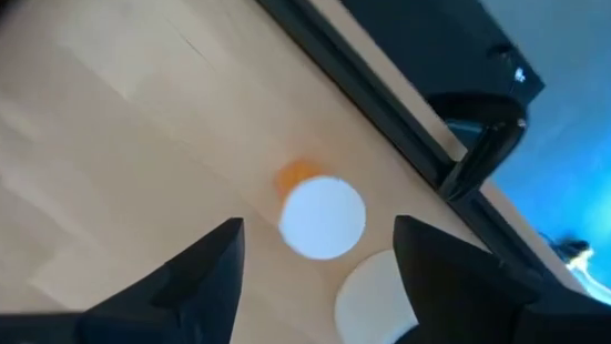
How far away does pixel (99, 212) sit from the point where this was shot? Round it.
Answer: About 24 centimetres.
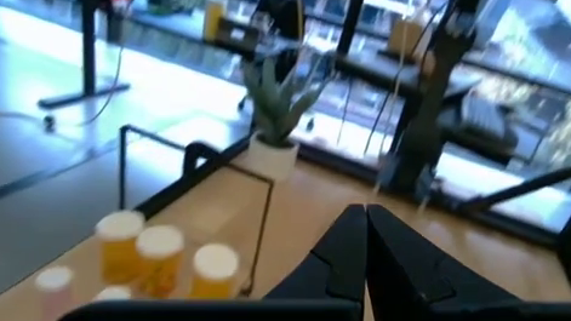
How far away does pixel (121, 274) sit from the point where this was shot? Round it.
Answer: About 45 centimetres.
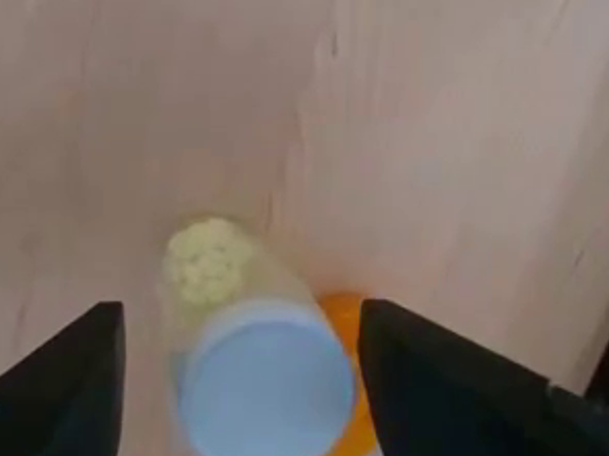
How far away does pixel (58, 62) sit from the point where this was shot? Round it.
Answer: About 13 centimetres.
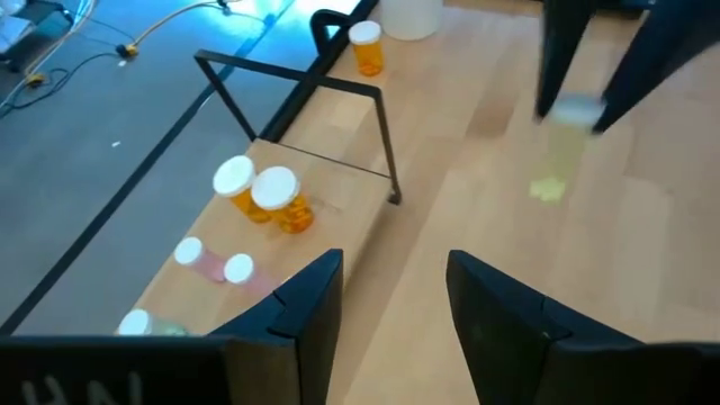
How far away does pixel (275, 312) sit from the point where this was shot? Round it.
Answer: About 7 centimetres.
